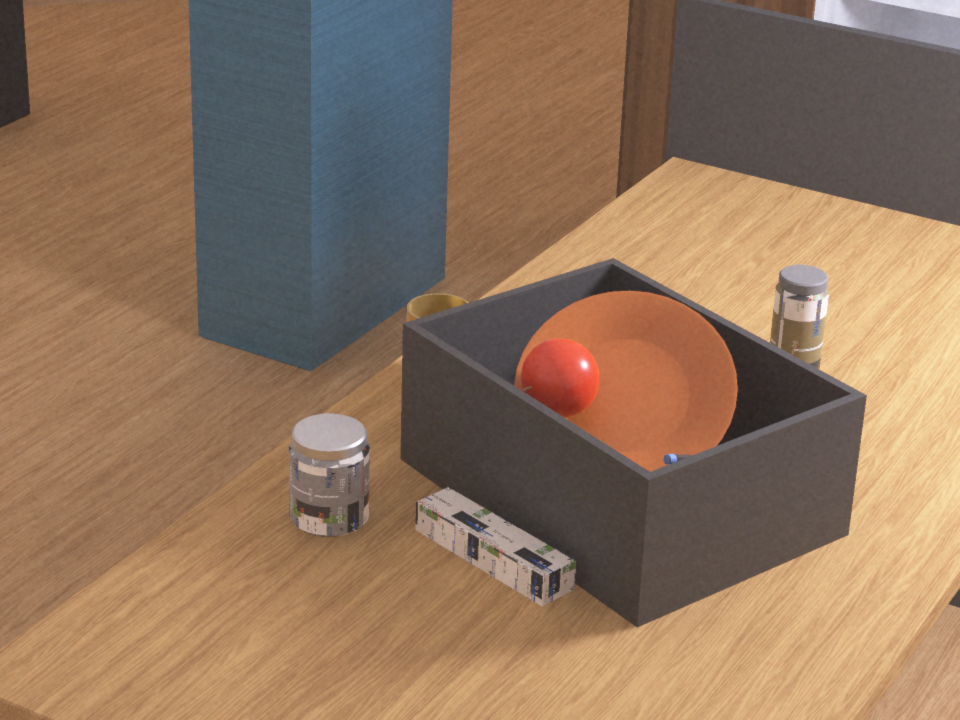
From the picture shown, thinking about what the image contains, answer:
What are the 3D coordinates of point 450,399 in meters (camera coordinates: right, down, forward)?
(-0.031, 0.042, 2.330)

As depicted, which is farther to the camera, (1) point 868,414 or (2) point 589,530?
(1) point 868,414

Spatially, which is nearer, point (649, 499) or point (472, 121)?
point (649, 499)

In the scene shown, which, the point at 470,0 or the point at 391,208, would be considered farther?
the point at 470,0

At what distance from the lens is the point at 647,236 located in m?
3.001

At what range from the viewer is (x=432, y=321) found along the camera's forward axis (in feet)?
7.796

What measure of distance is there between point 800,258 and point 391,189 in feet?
3.961

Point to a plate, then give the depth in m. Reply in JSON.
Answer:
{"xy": [648, 374], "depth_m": 2.335}

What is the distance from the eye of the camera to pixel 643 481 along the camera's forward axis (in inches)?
82.54

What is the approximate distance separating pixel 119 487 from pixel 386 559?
1.370 metres

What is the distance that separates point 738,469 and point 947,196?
103.0cm

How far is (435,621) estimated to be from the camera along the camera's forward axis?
2.166 metres

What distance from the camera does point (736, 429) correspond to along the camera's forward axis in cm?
241.9

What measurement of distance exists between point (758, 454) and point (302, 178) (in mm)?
1718

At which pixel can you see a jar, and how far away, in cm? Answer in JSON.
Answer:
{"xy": [800, 312], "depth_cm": 254.6}

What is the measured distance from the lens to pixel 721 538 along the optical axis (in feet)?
7.207

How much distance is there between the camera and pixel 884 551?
230.8cm

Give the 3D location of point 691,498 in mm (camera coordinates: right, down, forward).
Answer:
(207, 135, 2141)

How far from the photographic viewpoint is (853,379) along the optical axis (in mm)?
2649
